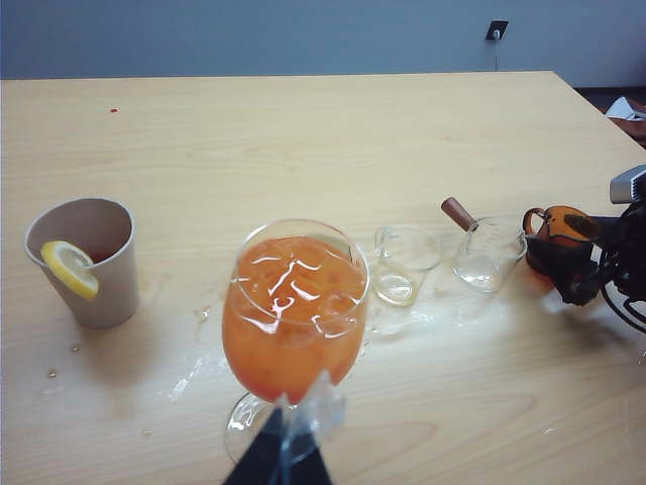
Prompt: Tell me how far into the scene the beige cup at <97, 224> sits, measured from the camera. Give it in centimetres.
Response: Around 38.3 centimetres.

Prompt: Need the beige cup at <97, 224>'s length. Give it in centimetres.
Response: Estimated 10.5 centimetres.

